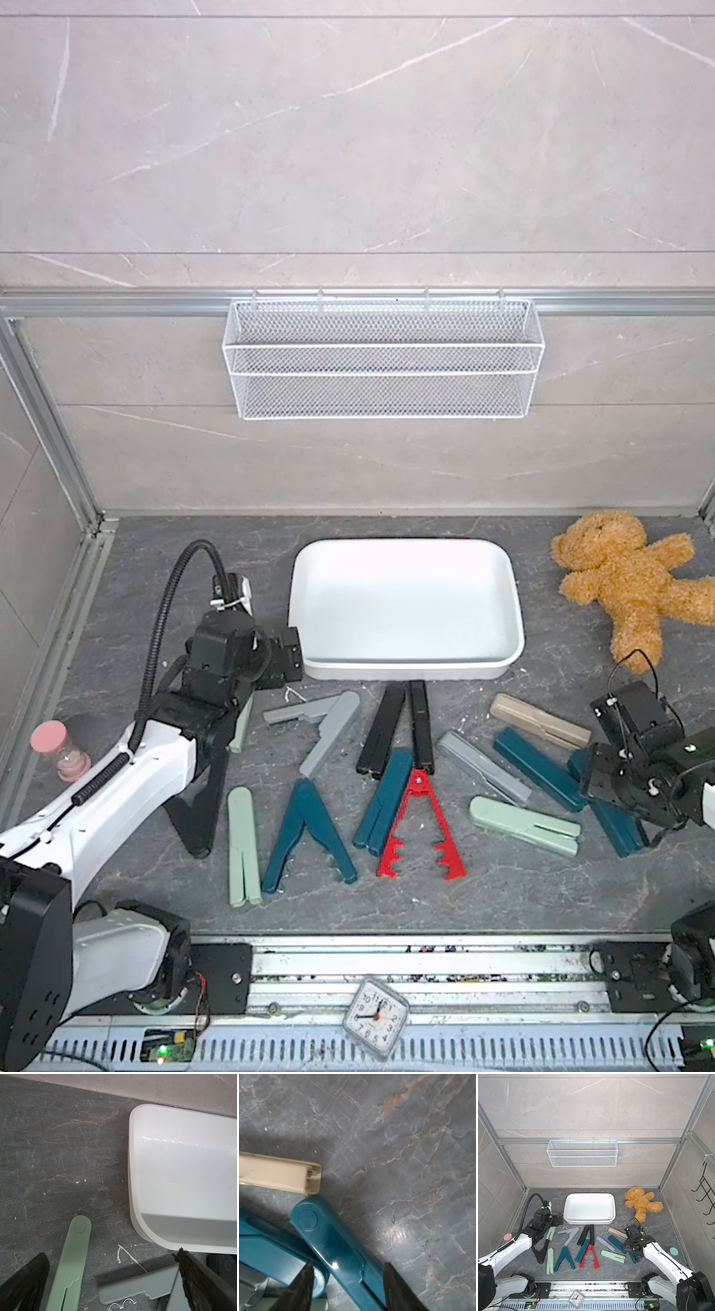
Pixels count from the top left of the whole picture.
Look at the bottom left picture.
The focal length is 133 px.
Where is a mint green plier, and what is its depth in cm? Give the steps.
Position in the image: (72, 1258)
Edge pixels: (59, 1261), (84, 1268)
Size in pixels = √((84 - 59)² + (1268 - 1261)²) = 26 px
True size ≈ 3.3 cm
Distance from the camera = focal length · true size / size in pixels = 133 · 3.3 / 26 = 16.9 cm
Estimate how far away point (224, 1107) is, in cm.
43.0
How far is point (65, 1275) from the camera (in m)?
0.165
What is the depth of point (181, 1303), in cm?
16.7
